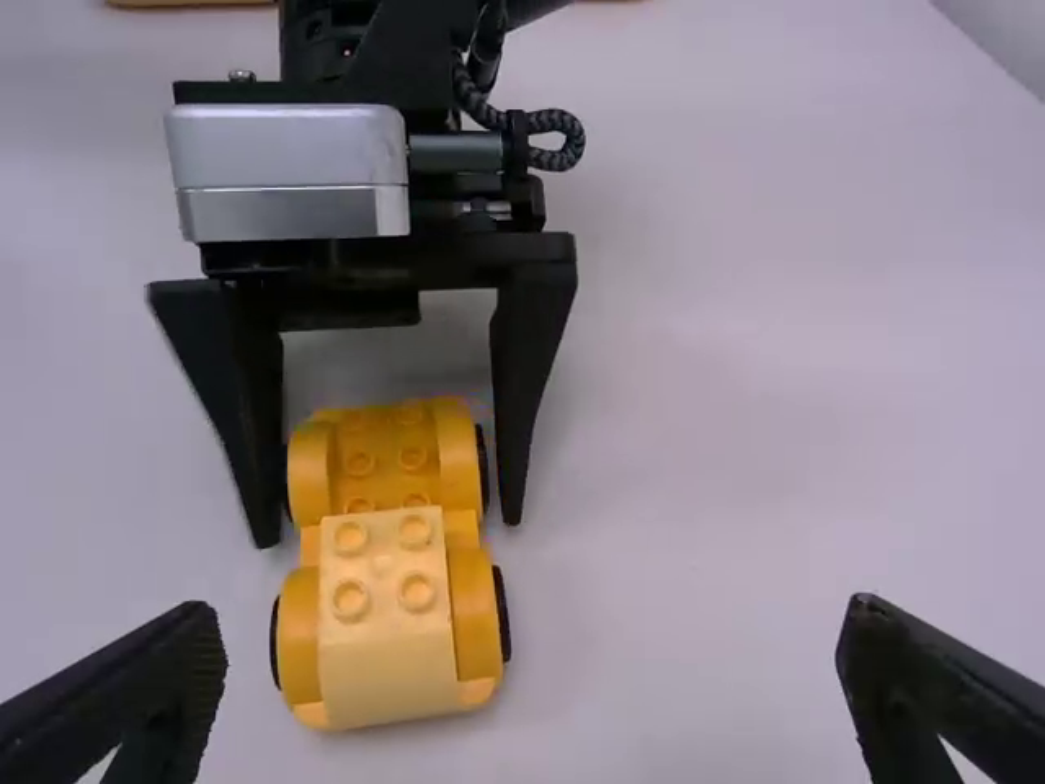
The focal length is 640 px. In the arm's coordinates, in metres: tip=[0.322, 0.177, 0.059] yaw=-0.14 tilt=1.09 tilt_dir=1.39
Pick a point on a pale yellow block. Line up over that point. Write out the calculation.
Pale yellow block: at (386, 628)
Going straight down, the gripper lands at: (504, 742)
Offset right in the picture ≈ -0.031 m
Offset up in the picture ≈ 0.019 m
Picture right, in the arm's axes = (cos(yaw), sin(yaw)) = (cos(-0.14), sin(-0.14)) = (0.990, -0.140)
Picture up, in the arm's axes = (-sin(yaw), cos(yaw)) = (0.140, 0.990)
Move = offset right × picture right + offset up × picture up = -0.031 × (0.990, -0.140) + 0.019 × (0.140, 0.990) = (-0.028, 0.023) m
Goal = tip + move = (0.322, 0.177) + (-0.028, 0.023) = (0.294, 0.200) m
Length of the move = √((-0.028)² + 0.023²) = 0.036 m
Lined up before moving (within 0.02 m)? 0.036 ≥ 0.02, so no
